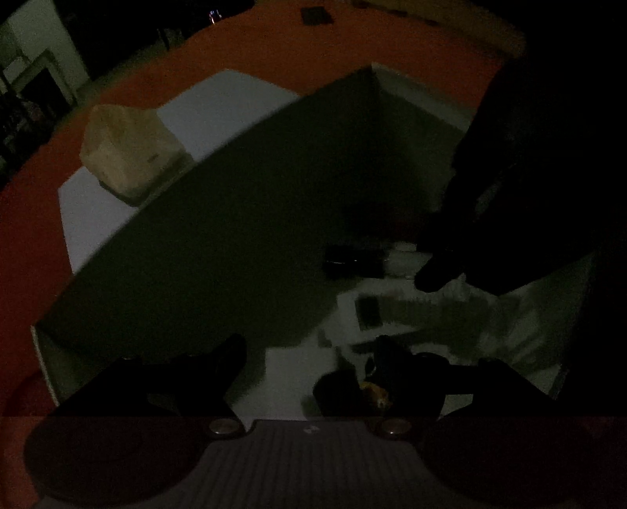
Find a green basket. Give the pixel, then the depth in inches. No green basket in this image.
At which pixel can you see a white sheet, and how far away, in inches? <220, 102>, 13.6 inches
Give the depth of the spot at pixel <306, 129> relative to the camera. 8.2 inches.
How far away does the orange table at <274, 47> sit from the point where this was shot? 19.7 inches.
